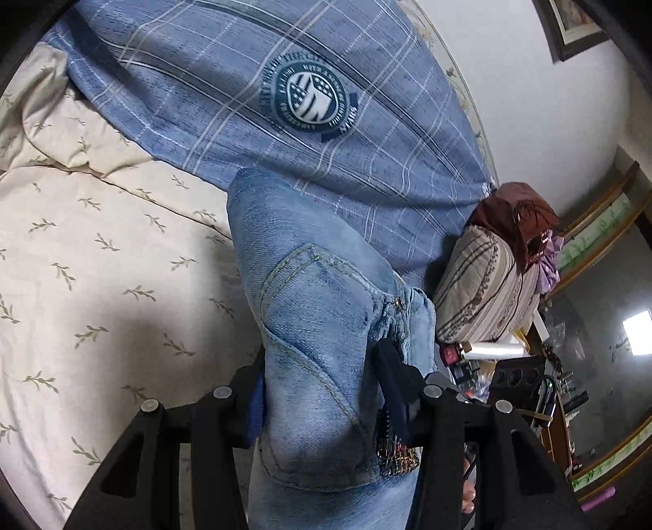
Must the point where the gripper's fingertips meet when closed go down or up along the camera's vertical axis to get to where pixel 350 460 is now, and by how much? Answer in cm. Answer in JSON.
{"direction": "down", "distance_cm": 3.7}

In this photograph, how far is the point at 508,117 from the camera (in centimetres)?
63.8

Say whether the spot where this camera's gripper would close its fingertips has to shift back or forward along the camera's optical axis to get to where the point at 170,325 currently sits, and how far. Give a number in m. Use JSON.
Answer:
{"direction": "forward", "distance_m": 0.026}

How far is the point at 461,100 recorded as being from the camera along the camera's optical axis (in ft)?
1.912

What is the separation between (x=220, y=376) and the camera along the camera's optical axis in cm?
16.5

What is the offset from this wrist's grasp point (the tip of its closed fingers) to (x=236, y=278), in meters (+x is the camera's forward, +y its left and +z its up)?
(0.101, 0.085, 0.036)

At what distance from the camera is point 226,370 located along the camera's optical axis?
0.563 feet

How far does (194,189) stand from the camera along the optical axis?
0.239 m

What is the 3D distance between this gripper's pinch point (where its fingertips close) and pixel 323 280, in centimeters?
4.0

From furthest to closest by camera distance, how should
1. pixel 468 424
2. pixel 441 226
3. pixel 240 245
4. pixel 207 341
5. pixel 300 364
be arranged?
pixel 441 226 > pixel 207 341 > pixel 240 245 > pixel 300 364 > pixel 468 424

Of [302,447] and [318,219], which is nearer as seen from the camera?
[302,447]

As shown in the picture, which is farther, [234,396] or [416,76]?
[416,76]

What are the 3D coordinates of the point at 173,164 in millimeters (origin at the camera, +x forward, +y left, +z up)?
(227, 173, 132)

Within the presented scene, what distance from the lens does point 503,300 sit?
0.584 m

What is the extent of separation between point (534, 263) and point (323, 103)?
0.757 meters

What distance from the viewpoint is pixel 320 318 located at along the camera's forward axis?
0.334ft

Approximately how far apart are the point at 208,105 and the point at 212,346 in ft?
0.880

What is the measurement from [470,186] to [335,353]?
65.7 cm

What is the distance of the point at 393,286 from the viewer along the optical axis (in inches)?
6.21

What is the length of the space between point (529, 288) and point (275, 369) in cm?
96.0

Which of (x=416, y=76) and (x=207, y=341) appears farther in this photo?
(x=416, y=76)

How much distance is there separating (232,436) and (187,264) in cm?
17.3

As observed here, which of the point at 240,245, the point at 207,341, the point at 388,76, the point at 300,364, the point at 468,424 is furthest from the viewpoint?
the point at 388,76

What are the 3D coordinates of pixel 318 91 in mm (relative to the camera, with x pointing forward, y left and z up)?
(274, 8, 260)

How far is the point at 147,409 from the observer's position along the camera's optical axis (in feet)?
0.200

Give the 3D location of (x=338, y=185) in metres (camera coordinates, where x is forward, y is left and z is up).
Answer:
(0.364, -0.022, 0.145)

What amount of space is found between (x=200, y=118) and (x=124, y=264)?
19.9 centimetres
